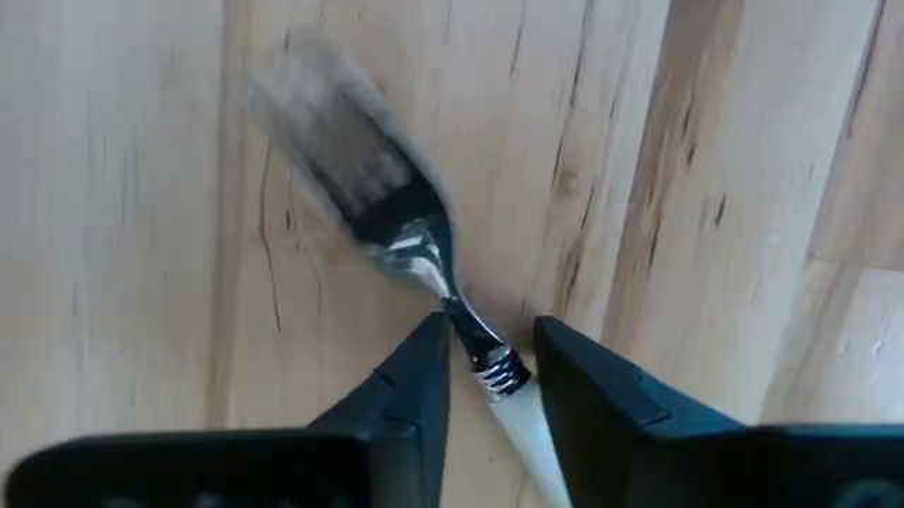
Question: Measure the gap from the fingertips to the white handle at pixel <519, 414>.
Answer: 2.2 centimetres

